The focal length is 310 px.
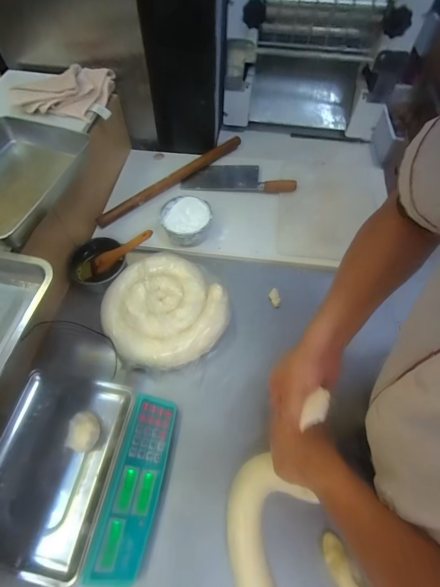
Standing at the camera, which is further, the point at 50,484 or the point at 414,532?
the point at 50,484

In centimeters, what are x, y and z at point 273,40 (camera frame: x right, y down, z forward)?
(14.6, -69.1, 84.0)

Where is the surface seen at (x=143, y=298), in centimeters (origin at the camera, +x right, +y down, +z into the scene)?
(-17.2, 1.0, 69.0)

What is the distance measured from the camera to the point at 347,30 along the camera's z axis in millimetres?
824

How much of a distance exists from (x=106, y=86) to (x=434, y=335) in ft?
3.025

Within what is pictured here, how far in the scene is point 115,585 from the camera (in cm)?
48.1

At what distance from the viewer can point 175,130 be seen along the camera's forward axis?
1.091 metres

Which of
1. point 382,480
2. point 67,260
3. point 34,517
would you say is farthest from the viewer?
point 67,260

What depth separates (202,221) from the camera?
799 mm

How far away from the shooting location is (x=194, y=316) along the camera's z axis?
673 mm

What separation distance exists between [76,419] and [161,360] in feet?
0.627

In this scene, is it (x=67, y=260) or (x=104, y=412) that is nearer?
(x=104, y=412)

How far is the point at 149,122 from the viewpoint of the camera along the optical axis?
985 mm

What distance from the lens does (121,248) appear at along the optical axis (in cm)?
75.4

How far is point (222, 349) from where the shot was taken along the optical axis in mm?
729

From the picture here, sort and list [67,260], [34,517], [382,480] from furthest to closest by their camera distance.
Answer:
[67,260] > [34,517] > [382,480]

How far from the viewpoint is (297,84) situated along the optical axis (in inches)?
38.29

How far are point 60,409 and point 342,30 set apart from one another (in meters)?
1.120

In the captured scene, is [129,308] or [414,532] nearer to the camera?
[414,532]

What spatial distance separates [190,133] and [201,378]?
2.864 feet

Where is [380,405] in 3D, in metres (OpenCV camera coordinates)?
(0.198, 0.138, 0.395)

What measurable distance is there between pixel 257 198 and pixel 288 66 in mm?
398

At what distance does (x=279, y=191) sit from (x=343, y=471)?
71.6 centimetres
